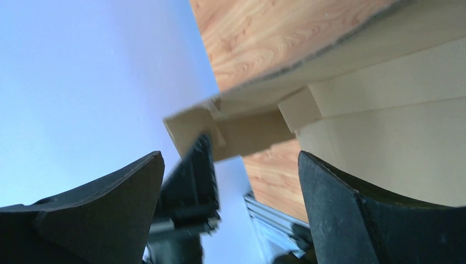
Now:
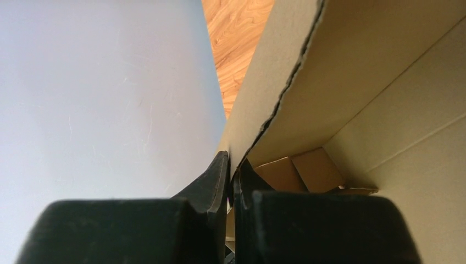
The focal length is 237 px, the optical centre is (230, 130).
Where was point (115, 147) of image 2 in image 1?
[113, 119]
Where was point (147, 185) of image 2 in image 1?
hidden
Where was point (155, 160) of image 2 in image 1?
[154, 128]
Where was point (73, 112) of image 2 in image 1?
[66, 88]
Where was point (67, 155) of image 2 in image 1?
[66, 131]
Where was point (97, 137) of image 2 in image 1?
[94, 111]
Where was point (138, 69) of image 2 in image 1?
[124, 40]
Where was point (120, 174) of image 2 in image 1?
[122, 145]
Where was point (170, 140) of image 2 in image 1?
[165, 108]
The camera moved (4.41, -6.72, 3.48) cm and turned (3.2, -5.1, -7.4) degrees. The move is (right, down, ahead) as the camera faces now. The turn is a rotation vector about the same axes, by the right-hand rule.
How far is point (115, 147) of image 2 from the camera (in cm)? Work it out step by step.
Match in image 1: (113, 119)
Lens distortion: small
With the camera's turn undone = (113, 119) rotated by (-3.2, 5.1, 7.4) degrees = (140, 119)
Shift in y = 119 - 147 = -28 px
Pixels from centre = 119 - 130 = -11 px
Depth = (focal length · move down - pixels from centre · move ahead) / shift = (237 · (-6.72) - (-11) · 3.48) / (-28) = (-1592.64 - (-38.28)) / (-28) = -1554.36 / (-28) = 55.5 cm
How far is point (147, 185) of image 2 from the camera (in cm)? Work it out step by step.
Match in image 1: hidden, so can't triangulate
Depth ≈ 58.6 cm
